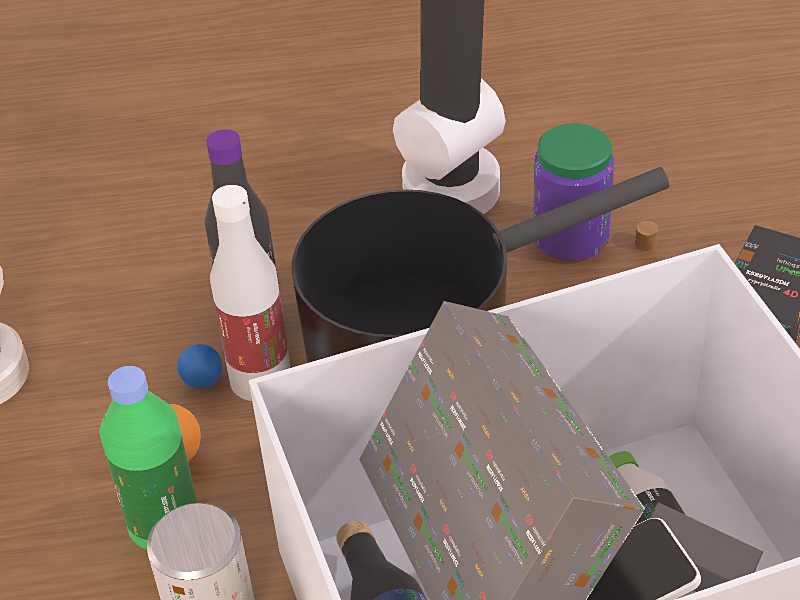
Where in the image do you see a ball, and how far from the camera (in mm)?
(199, 366), 1400 mm

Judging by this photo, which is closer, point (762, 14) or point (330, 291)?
point (330, 291)

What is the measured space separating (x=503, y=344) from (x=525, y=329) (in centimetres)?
10.4

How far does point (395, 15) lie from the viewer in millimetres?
1865

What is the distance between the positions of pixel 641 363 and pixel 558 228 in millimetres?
180

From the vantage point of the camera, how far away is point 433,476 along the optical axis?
1081mm

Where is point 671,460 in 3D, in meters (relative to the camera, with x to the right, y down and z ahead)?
(0.244, 0.144, 1.334)

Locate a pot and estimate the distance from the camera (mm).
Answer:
(418, 260), 1504 mm

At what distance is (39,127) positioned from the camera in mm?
1736

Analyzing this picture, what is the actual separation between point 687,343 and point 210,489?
1.455 ft

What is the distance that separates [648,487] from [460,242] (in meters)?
0.339

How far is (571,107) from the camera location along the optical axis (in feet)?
5.621

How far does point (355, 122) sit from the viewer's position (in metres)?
1.713

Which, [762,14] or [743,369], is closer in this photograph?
[743,369]

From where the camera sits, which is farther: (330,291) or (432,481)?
(330,291)

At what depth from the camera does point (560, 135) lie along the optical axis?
4.848 ft

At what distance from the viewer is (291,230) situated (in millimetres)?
1586

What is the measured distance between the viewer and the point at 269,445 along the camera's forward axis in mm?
1117

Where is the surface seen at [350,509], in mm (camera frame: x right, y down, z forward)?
(-42, 180, 1275)
